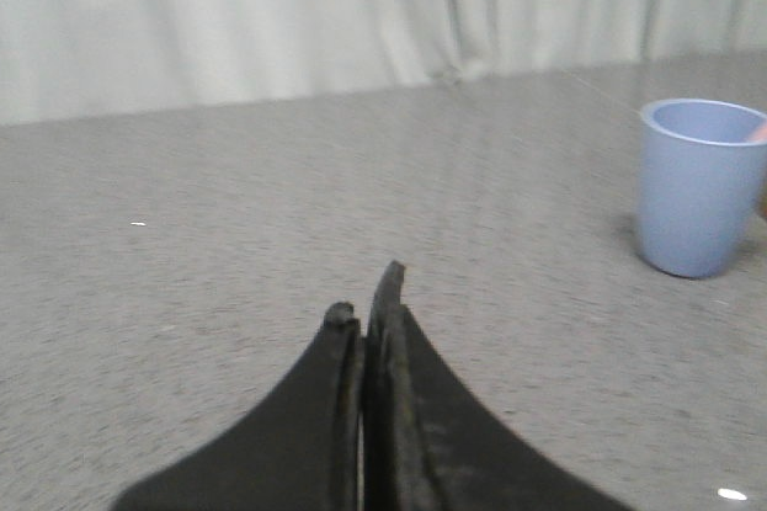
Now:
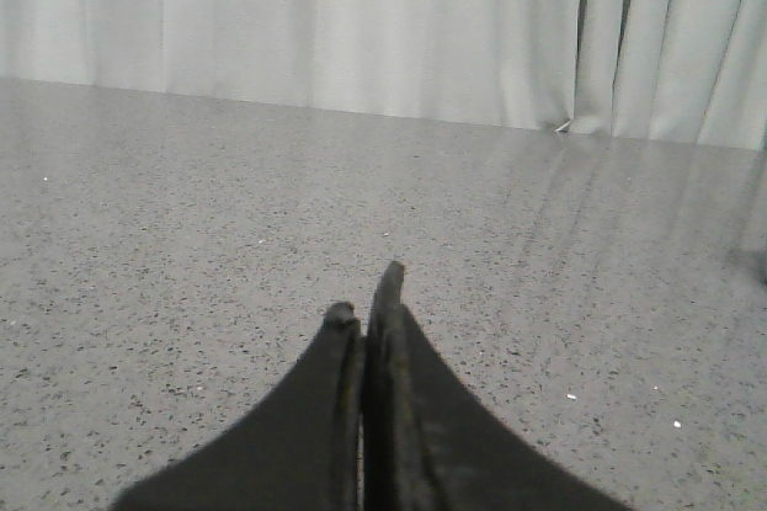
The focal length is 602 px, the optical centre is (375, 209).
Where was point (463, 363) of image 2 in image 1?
hidden
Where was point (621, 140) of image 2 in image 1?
[509, 81]
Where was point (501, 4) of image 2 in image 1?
out of view
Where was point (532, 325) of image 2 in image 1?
hidden
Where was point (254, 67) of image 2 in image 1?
[122, 76]
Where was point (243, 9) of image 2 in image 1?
[93, 19]
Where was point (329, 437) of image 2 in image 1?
on the gripper
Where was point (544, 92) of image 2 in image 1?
[426, 45]
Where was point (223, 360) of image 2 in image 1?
hidden
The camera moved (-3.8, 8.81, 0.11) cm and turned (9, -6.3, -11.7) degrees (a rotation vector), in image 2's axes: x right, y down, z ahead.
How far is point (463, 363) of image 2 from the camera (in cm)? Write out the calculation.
Match in image 1: hidden, so can't triangulate
Depth by eye ~ 28.4 cm
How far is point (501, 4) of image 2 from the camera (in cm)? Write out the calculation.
Match in image 1: out of view, so can't triangulate
Depth by eye ~ 73.6 cm
